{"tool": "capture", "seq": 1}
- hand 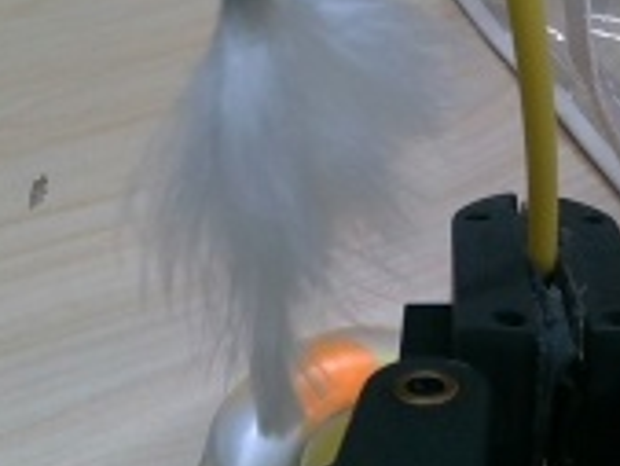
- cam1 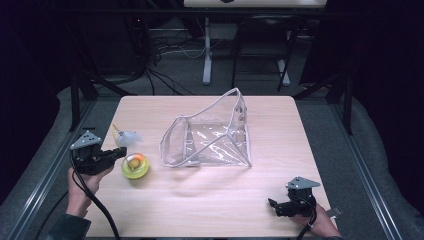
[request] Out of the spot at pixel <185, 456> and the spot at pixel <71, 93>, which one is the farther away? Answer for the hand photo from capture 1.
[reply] the spot at pixel <71, 93>
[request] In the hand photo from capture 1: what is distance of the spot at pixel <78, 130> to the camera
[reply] 34.1 centimetres
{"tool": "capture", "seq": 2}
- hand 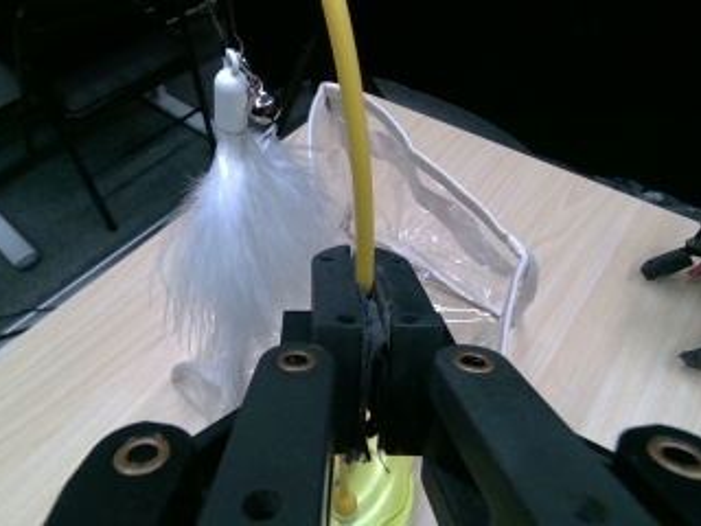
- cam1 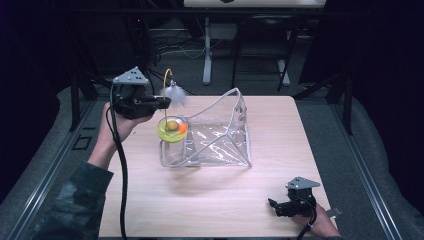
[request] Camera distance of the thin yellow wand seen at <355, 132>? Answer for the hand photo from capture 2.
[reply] 8.7 centimetres
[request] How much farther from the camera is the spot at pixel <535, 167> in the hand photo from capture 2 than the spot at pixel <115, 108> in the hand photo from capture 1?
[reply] 26.7 centimetres
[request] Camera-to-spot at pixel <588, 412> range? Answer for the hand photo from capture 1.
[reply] 8.0 centimetres
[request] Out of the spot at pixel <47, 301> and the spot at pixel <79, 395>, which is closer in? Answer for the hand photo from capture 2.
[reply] the spot at pixel <79, 395>
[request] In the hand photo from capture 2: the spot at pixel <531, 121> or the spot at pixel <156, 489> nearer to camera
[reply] the spot at pixel <156, 489>
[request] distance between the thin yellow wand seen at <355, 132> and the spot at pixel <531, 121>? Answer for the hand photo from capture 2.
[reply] 108.1 centimetres
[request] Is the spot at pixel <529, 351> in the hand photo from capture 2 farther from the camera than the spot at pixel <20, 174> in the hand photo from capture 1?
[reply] yes
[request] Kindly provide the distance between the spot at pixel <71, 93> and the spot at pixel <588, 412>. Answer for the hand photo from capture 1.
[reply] 31.2 centimetres
